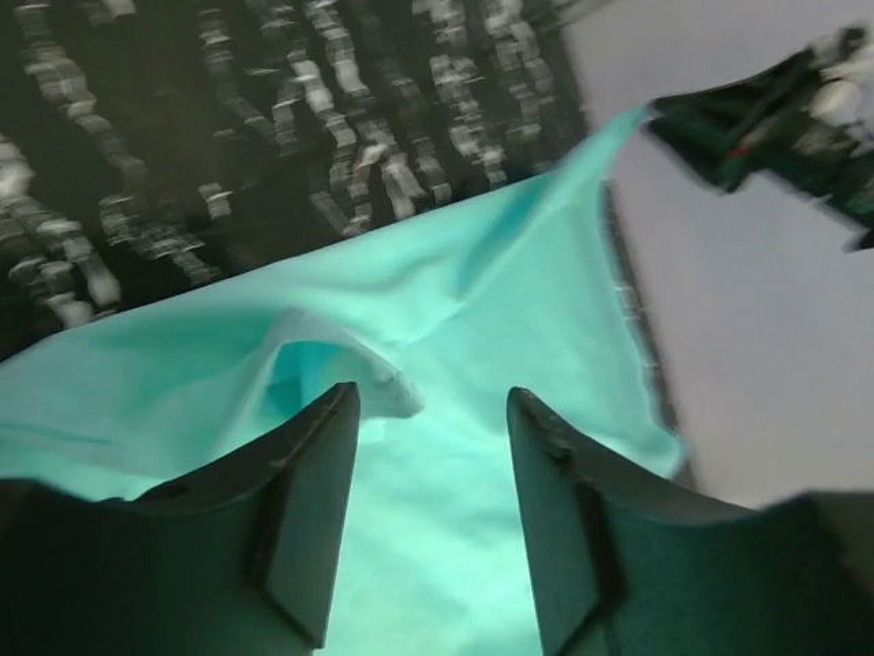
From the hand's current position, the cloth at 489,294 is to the right.
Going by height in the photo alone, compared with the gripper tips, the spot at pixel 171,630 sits lower.
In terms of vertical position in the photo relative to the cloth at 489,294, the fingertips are further down.
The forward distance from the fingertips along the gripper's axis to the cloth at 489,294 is 21.5 centimetres.
